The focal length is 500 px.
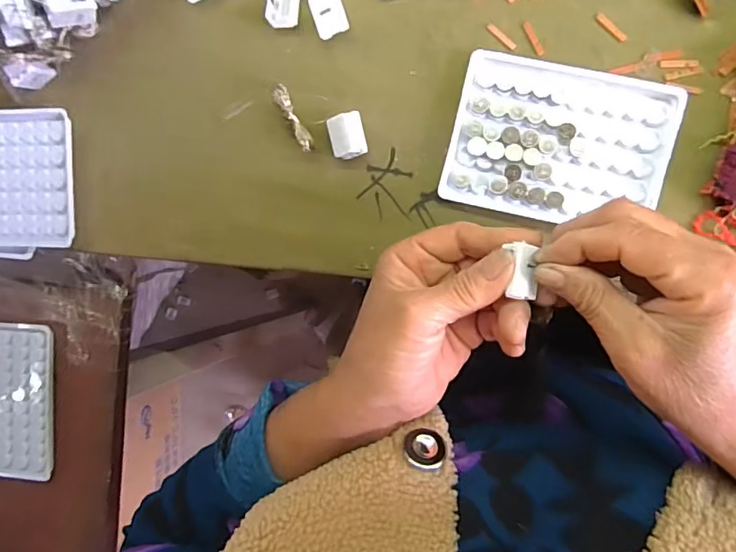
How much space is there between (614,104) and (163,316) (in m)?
1.106

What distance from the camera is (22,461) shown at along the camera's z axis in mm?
442

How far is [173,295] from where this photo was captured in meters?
1.183

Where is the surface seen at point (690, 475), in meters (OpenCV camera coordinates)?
(0.173, 0.107, 0.257)

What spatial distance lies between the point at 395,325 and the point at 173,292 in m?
1.040

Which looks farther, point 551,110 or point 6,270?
point 6,270

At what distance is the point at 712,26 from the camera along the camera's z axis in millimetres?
282

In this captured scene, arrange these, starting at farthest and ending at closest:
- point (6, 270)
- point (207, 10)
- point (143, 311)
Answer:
point (143, 311)
point (6, 270)
point (207, 10)

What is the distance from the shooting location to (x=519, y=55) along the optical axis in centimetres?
30.4

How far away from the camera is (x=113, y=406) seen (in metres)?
0.432

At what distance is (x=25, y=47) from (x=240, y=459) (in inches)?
11.60

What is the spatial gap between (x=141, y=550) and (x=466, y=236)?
0.924 feet

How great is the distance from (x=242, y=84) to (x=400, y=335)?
0.211 m

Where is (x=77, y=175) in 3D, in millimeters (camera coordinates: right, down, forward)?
(-202, -70, 368)

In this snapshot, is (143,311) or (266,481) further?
(143,311)

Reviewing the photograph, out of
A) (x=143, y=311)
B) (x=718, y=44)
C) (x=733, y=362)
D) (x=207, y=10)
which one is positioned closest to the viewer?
(x=733, y=362)

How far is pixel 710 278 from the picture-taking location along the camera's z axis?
0.191m

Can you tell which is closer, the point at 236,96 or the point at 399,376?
the point at 399,376

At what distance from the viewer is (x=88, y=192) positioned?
37.1 centimetres

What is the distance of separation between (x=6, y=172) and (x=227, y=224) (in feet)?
0.538

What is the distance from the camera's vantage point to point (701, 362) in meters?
0.203

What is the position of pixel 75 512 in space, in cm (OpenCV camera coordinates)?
(-24.4, 19.8, 44.0)

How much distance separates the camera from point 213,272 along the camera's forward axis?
120.1cm
